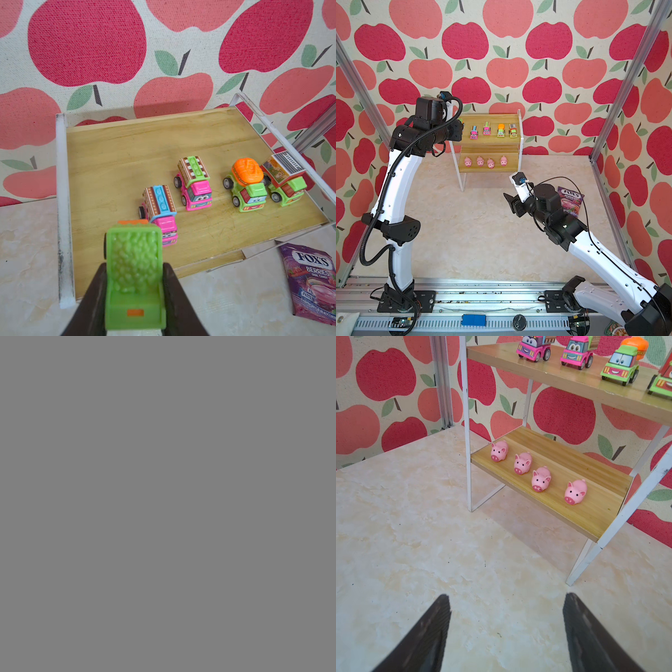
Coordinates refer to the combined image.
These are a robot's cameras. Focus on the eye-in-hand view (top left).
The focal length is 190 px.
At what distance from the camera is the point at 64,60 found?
0.279 meters

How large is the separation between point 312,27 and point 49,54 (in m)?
0.502

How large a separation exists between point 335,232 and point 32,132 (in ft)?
2.876

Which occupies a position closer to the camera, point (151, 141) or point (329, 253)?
point (151, 141)

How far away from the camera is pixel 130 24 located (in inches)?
11.26

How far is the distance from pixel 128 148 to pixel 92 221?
0.103m

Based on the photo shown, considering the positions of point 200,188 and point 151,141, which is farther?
point 151,141

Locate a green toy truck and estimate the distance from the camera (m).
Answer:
(133, 262), 0.083 m

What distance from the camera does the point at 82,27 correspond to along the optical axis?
0.259m

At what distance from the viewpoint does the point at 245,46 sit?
1.318 ft

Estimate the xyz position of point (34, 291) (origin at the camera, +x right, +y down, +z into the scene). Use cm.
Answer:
(-30.8, 26.7, 39.2)

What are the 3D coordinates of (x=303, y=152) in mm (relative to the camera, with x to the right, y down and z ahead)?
(486, -55, 793)

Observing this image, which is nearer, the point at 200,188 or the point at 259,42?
the point at 200,188

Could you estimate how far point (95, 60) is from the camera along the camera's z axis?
0.300 m

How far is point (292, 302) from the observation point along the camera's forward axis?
527 millimetres

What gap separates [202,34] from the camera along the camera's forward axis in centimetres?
34.8

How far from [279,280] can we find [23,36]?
28.77 inches

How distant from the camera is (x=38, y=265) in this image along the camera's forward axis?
42.0cm
